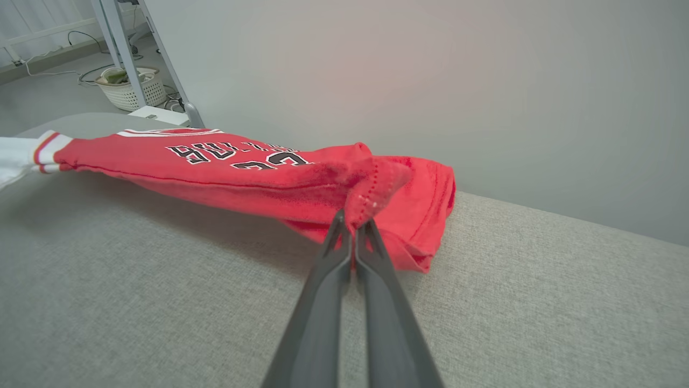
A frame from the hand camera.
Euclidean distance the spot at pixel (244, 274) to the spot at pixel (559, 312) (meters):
0.218
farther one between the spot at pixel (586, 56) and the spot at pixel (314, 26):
spot at pixel (314, 26)
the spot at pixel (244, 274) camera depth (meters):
0.194
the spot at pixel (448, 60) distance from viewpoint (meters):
0.351
